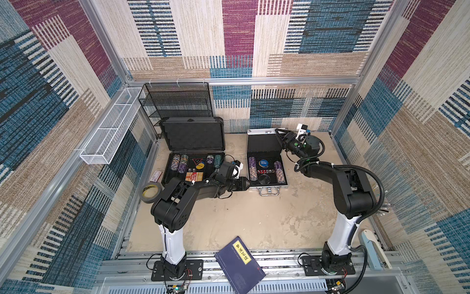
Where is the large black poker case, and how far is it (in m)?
(194, 146), 1.069 m
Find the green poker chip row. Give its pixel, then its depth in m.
(217, 159), 1.050 m
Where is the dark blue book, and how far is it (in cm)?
(239, 266), 75.6 cm
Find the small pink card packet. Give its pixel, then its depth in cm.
(156, 175), 103.2 cm
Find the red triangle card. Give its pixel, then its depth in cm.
(196, 161), 107.5 cm
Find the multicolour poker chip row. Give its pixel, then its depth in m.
(179, 161), 1.049 m
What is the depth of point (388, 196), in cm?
82.1
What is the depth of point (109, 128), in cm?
77.6
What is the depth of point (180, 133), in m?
0.988
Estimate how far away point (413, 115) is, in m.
0.688
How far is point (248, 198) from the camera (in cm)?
96.0
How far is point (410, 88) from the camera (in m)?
0.698
